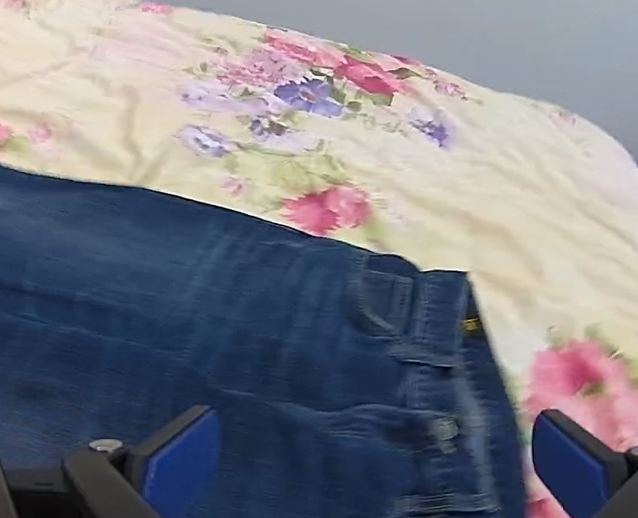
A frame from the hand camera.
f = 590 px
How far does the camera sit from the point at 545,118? I'd estimate 37.1 inches.
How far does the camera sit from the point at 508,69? I'd estimate 77.7 inches.
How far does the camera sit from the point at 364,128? I'd estimate 30.6 inches.
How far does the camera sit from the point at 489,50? I'd estimate 76.9 inches.
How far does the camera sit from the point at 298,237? I'd estimate 22.4 inches.
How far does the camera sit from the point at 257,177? I'd estimate 25.1 inches.
